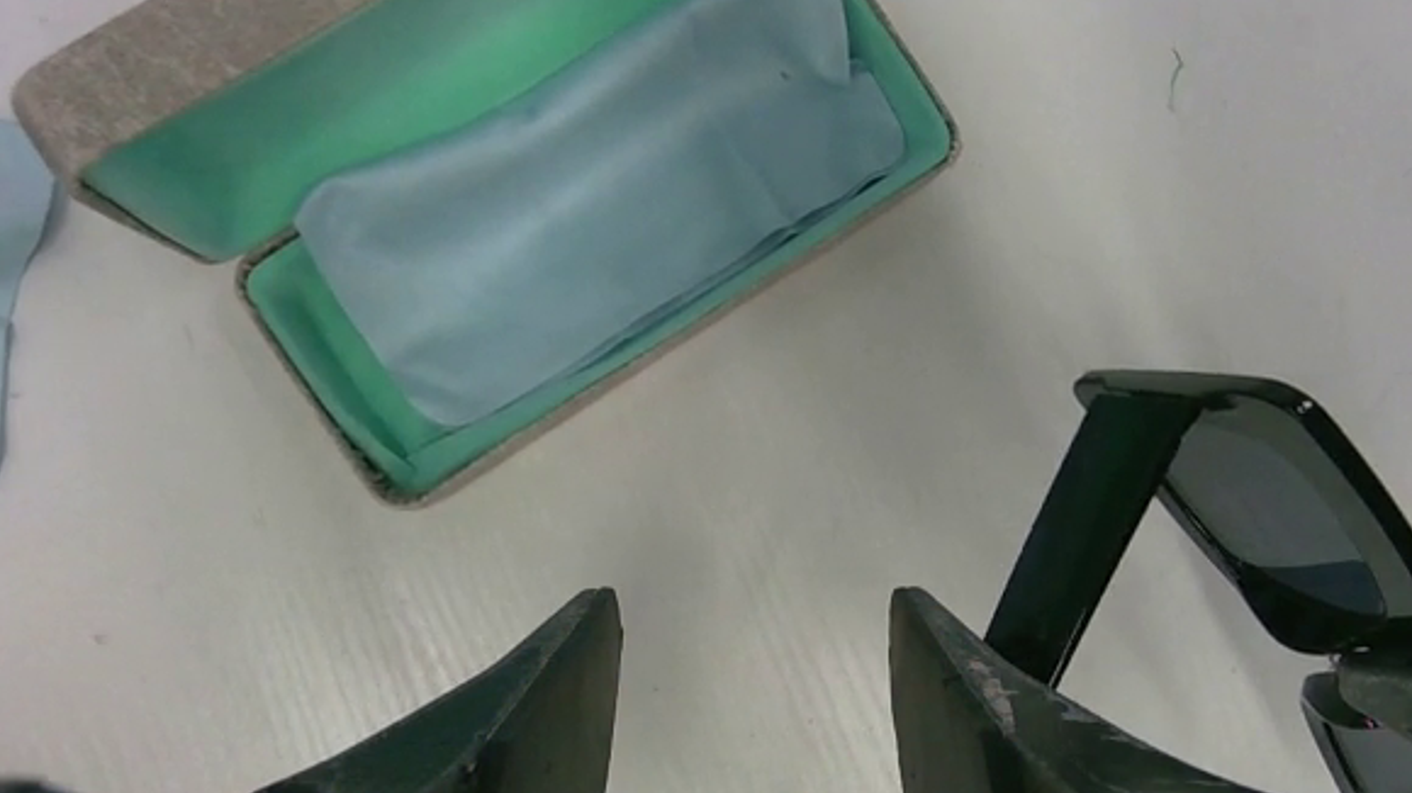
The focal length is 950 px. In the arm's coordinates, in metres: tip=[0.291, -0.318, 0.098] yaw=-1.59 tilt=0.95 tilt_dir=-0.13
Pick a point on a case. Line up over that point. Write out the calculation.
Case: at (368, 27)
Spot straight below the gripper: (699, 585)
Error right in the picture: about -0.061 m
Error up in the picture: about 0.094 m
Picture right, in the arm's axes = (cos(yaw), sin(yaw)) = (cos(-1.59), sin(-1.59)) = (-0.019, -1.000)
Picture up, in the arm's axes = (-sin(yaw), cos(yaw)) = (1.000, -0.019)
Move = error right * picture right + error up * picture up = -0.061 * (-0.019, -1.000) + 0.094 * (1.000, -0.019) = (0.095, 0.059) m
Goal = tip + move = (0.291, -0.318) + (0.095, 0.059) = (0.386, -0.259) m
Length of the move = sqrt(0.095^2 + 0.059^2) = 0.112 m
Lined up already (within 0.02 m)? 0.112 >= 0.02, so no
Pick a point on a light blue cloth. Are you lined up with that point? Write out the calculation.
Light blue cloth: at (514, 246)
Spot straight below the gripper: (699, 585)
Error right in the picture: about -0.045 m
Error up in the picture: about 0.079 m
Picture right, in the arm's axes = (cos(yaw), sin(yaw)) = (cos(-1.59), sin(-1.59)) = (-0.019, -1.000)
Picture up, in the arm's axes = (-sin(yaw), cos(yaw)) = (1.000, -0.019)
Move = error right * picture right + error up * picture up = -0.045 * (-0.019, -1.000) + 0.079 * (1.000, -0.019) = (0.080, 0.043) m
Goal = tip + move = (0.291, -0.318) + (0.080, 0.043) = (0.371, -0.275) m
Length of the move = sqrt(0.080^2 + 0.043^2) = 0.091 m
Lined up (within 0.02 m)? 0.091 >= 0.02, so no
